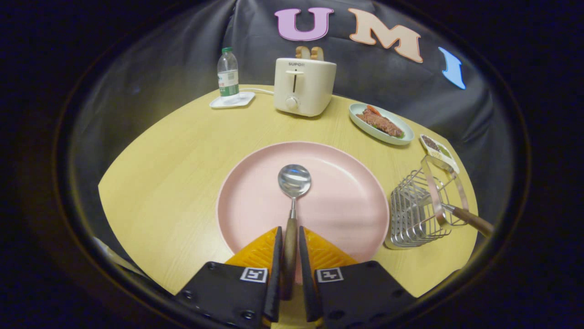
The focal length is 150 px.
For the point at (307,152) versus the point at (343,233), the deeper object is the point at (307,152).
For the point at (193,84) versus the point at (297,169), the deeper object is the point at (193,84).
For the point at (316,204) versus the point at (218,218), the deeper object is the point at (316,204).
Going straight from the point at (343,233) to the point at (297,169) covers 4.5 inches.
